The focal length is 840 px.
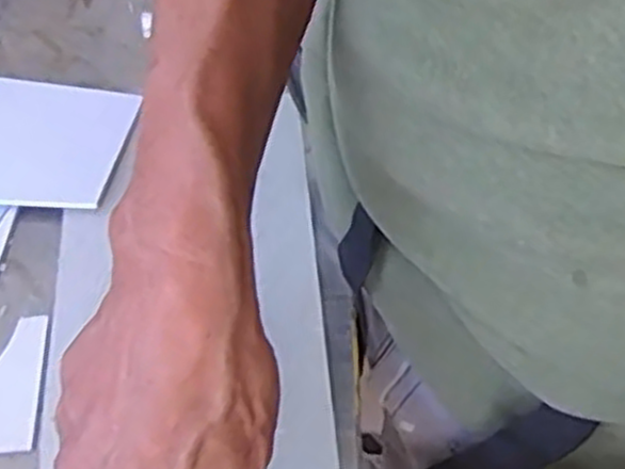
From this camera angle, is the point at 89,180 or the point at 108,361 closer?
the point at 108,361

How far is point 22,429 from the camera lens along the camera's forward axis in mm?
403

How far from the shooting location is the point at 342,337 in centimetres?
43.2

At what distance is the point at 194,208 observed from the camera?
272 millimetres

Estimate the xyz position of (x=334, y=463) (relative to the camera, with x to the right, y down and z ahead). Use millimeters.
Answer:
(10, 106, 392)

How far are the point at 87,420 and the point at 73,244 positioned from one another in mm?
180

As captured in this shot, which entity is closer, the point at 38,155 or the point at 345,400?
the point at 345,400

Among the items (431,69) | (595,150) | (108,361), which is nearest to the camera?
(595,150)

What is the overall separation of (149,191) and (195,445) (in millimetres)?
86

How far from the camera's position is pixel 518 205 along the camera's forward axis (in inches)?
10.18

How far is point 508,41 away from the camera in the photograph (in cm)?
23.7

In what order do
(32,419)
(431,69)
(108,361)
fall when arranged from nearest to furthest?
(431,69)
(108,361)
(32,419)

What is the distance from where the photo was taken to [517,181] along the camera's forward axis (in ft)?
0.85

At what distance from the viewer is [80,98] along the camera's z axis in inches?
20.28

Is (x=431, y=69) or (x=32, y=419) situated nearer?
(x=431, y=69)

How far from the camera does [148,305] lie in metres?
0.28

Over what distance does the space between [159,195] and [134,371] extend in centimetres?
5.9

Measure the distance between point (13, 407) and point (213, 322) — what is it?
184 millimetres

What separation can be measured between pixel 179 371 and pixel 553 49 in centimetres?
15.2

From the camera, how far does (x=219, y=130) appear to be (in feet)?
0.91

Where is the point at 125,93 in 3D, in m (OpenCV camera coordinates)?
(-0.116, -0.088, 0.521)

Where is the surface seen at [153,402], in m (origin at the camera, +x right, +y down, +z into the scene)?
(-0.053, 0.056, 0.279)

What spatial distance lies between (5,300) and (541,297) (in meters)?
0.29
